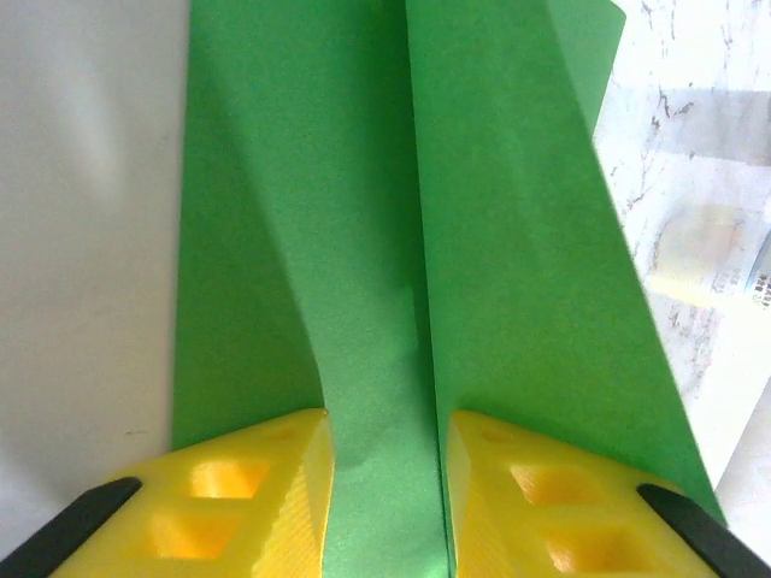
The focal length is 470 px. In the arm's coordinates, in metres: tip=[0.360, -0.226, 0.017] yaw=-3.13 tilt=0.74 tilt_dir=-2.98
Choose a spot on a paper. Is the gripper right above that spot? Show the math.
Paper: pixel (505, 241)
Going straight down, the gripper lands at: (375, 423)
Gap right in the picture ≈ 0.009 m
Gap up in the picture ≈ 0.043 m
Picture right, in the arm's axes = (cos(yaw), sin(yaw)) = (cos(-3.13), sin(-3.13)) = (-1.000, -0.012)
Picture up, in the arm's axes = (-sin(yaw), cos(yaw)) = (0.012, -1.000)
Move = gap right * picture right + gap up * picture up = 0.009 * (-1.000, -0.012) + 0.043 * (0.012, -1.000) = (-0.008, -0.043) m
New position = tip + move = (0.360, -0.226) + (-0.008, -0.043) = (0.352, -0.269) m
Length of the move = sqrt((-0.008)^2 + (-0.043)^2) = 0.044 m
Lined up (within 0.02 m)? 0.044 >= 0.02, so no
